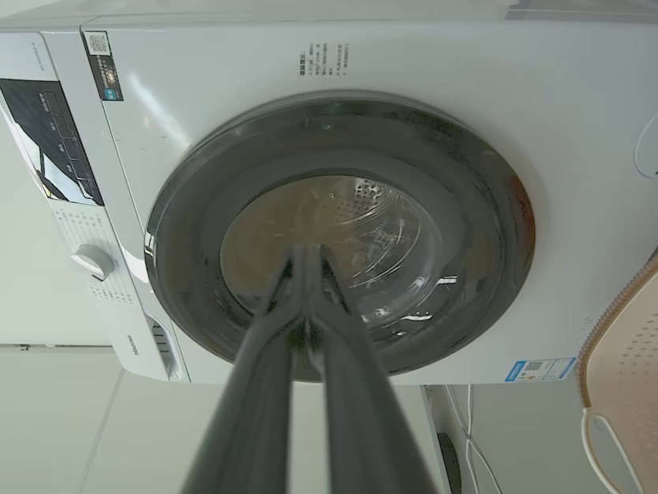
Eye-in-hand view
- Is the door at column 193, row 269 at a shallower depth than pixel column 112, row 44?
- no
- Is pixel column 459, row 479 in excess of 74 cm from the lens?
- yes
